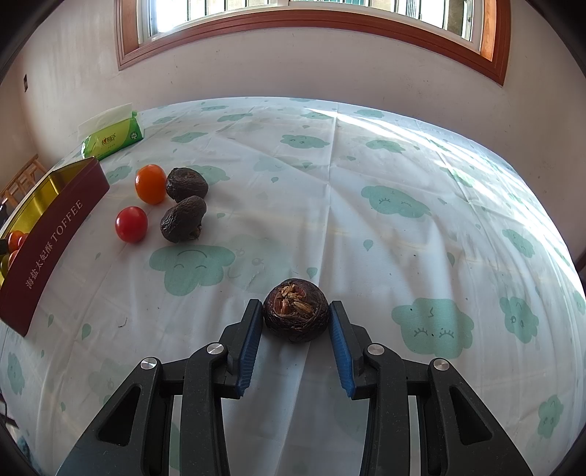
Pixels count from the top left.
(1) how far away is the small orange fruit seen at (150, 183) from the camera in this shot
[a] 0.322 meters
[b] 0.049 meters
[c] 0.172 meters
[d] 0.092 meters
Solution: [c]
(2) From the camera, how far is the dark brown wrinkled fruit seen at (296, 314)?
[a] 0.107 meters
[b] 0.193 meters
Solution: [a]
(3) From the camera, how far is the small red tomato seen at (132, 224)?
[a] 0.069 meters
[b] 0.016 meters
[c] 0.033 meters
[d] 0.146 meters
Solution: [d]
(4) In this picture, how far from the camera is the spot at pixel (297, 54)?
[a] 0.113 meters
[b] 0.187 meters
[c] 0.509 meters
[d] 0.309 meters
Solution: [c]
